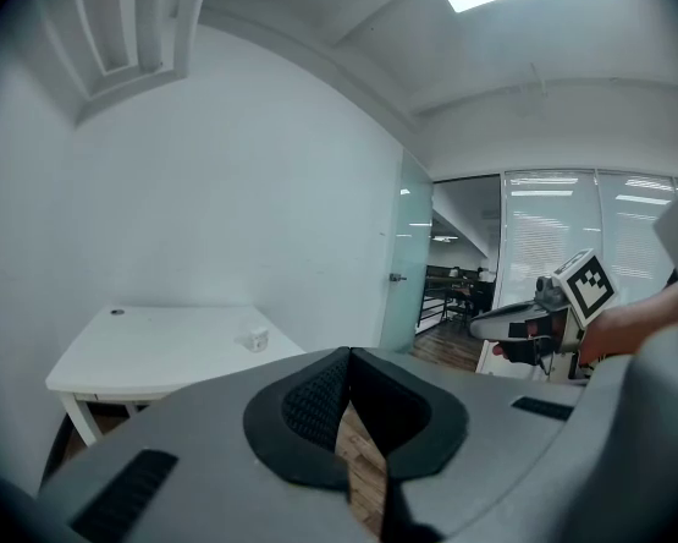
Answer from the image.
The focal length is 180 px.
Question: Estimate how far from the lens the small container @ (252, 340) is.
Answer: 0.60 m.

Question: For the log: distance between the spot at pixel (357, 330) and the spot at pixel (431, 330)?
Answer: 2.07 m.

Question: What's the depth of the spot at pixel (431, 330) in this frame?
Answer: 3.07 m.

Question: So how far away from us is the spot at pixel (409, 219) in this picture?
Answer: 1.98 m.

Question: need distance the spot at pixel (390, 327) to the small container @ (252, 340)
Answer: 1.71 m.

